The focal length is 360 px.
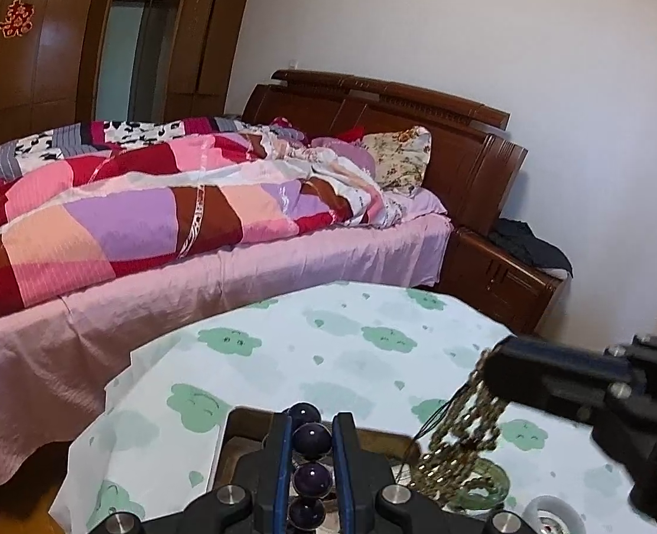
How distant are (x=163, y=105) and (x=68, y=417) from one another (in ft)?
9.23

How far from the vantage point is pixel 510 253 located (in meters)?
1.45

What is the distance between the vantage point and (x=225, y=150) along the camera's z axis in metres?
1.20

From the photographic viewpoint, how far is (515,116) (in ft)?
5.13

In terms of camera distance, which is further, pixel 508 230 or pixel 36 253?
pixel 508 230

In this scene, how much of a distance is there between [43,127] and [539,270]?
10.908ft

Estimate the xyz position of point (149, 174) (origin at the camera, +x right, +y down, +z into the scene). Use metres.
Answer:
(-0.491, -0.277, 0.914)

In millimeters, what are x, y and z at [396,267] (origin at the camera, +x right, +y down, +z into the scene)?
(250, -2, 1323)

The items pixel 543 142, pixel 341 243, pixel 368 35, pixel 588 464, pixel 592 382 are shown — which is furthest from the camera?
pixel 368 35

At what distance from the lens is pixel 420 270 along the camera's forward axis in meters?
1.48

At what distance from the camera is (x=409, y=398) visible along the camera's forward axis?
346 millimetres

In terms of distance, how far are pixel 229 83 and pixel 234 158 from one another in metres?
2.43

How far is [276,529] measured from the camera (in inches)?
2.42

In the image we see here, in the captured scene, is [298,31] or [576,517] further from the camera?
[298,31]

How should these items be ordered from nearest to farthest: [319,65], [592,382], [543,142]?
1. [592,382]
2. [543,142]
3. [319,65]

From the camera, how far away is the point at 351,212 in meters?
1.23

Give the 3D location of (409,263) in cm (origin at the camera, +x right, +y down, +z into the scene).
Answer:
(31.0, -1.7, 138.2)

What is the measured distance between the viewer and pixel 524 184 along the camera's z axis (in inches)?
63.38

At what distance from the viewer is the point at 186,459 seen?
0.726 ft

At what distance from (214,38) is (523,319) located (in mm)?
3241

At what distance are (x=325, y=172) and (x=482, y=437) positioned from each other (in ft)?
4.33

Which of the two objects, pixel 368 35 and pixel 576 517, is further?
pixel 368 35

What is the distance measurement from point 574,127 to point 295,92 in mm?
1782
